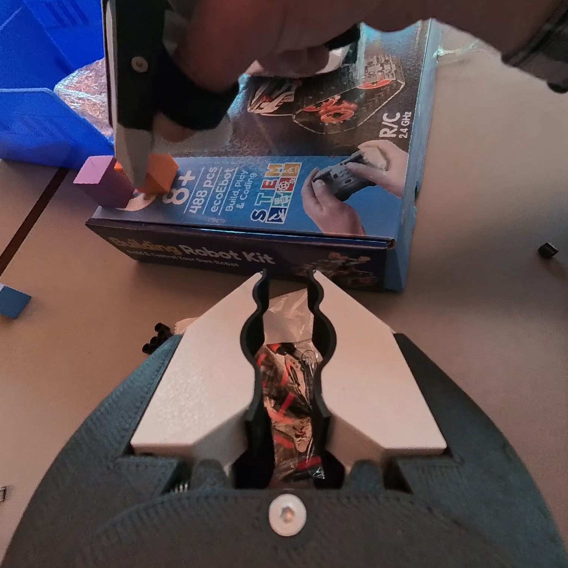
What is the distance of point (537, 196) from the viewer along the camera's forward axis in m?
0.215

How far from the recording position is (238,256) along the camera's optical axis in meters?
0.215

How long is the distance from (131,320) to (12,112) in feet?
0.750

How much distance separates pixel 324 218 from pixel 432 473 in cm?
14.6

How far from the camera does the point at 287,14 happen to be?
0.386 feet

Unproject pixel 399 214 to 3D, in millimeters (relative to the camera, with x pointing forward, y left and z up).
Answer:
(169, -65, 37)

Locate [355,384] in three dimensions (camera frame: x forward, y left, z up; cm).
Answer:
(7.5, -1.9, -2.6)

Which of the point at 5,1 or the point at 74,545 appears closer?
the point at 74,545

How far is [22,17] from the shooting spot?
0.438 meters

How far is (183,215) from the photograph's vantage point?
0.213m

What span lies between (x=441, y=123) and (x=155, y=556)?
327 millimetres

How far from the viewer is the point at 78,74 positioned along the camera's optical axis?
0.364m

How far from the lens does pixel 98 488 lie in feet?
0.178

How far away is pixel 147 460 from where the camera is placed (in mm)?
59

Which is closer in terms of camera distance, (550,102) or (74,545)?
(74,545)

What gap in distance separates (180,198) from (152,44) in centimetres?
10.9

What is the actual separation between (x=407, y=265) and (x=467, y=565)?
0.638 feet

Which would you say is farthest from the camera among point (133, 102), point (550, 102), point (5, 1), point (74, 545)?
point (5, 1)

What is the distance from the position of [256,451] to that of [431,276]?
163 millimetres

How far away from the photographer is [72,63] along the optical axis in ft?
1.614

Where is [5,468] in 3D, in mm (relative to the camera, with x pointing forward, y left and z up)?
(221, 209, -140)

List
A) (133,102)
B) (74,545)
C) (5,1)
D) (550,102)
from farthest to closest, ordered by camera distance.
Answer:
1. (5,1)
2. (550,102)
3. (133,102)
4. (74,545)
